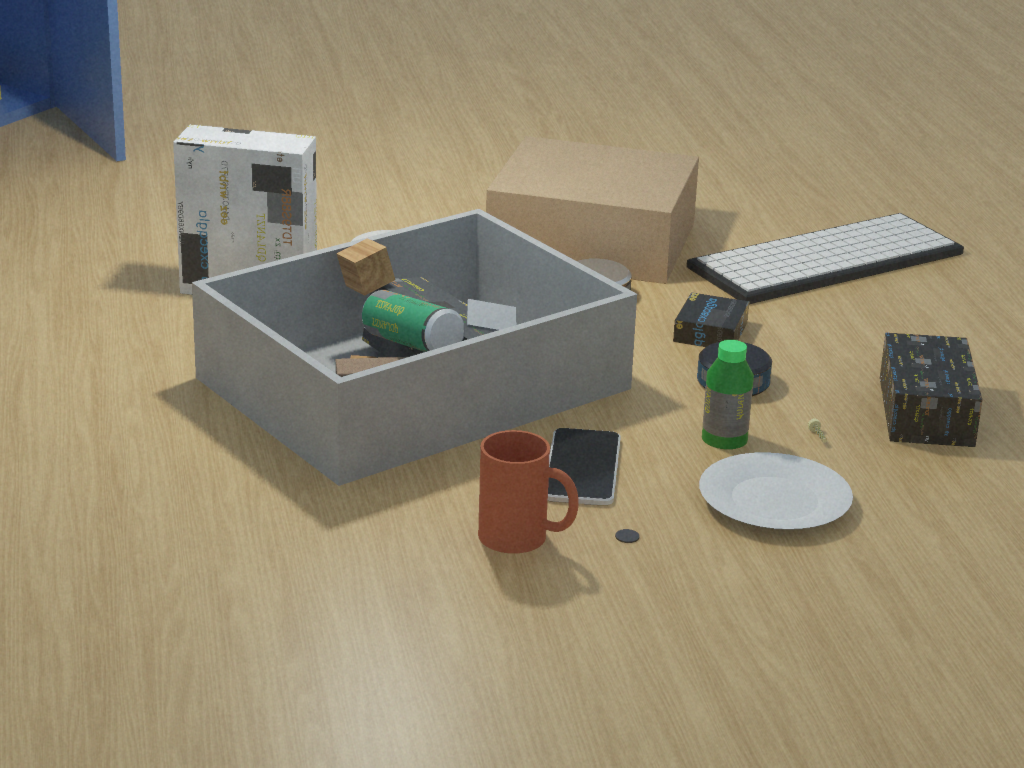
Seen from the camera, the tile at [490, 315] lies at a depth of 7.8 ft.
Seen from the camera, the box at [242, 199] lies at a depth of 8.3 ft.
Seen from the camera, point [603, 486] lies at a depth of 7.2 ft.
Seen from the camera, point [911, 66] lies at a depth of 11.5 ft.
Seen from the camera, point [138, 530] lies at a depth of 6.9 ft.
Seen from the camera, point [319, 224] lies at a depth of 9.2 ft.
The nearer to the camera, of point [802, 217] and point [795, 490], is point [795, 490].
